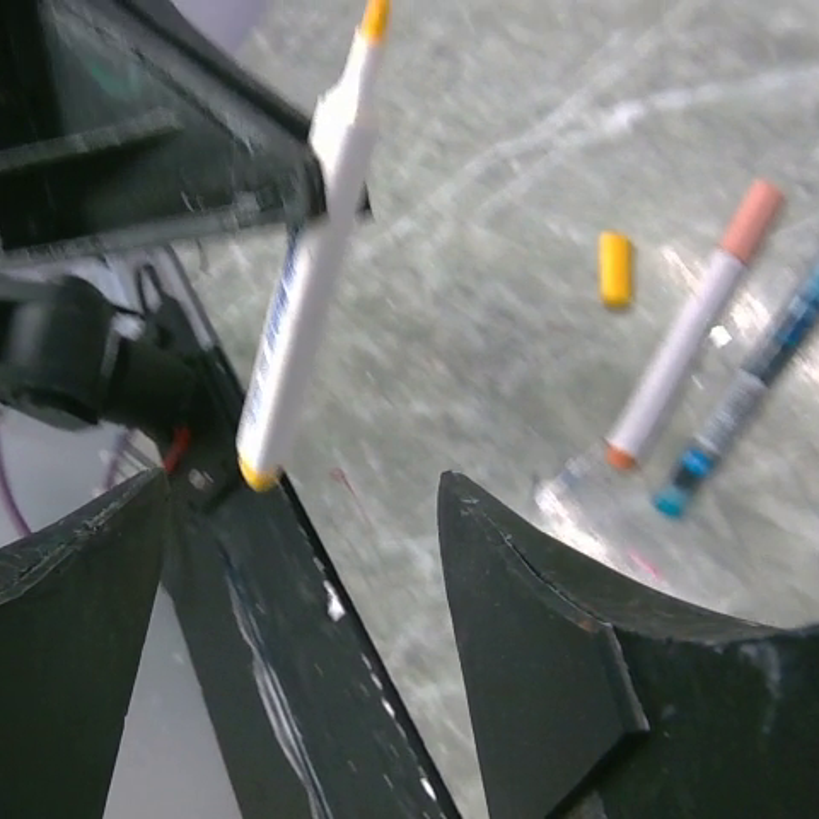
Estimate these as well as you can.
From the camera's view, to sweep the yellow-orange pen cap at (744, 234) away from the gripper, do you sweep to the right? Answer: yes
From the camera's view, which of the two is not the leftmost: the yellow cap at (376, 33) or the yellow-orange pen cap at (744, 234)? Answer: the yellow-orange pen cap
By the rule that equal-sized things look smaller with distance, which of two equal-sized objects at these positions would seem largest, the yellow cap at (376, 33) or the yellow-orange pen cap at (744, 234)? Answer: the yellow cap
